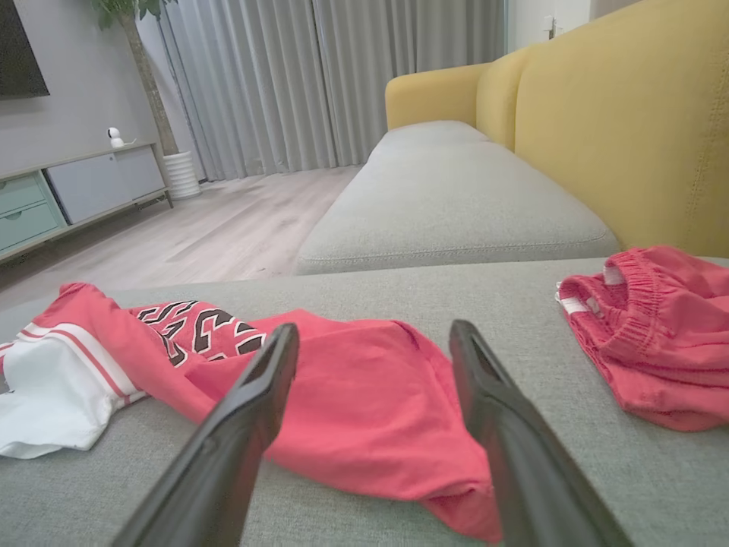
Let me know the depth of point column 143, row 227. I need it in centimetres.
257.0 centimetres

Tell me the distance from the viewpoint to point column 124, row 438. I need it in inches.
9.5 inches

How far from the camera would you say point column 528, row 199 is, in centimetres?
68.7 centimetres

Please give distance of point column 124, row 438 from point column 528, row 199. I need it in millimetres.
686 millimetres

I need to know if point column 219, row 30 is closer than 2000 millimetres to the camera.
No

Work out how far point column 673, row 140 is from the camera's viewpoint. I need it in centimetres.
49.1 centimetres

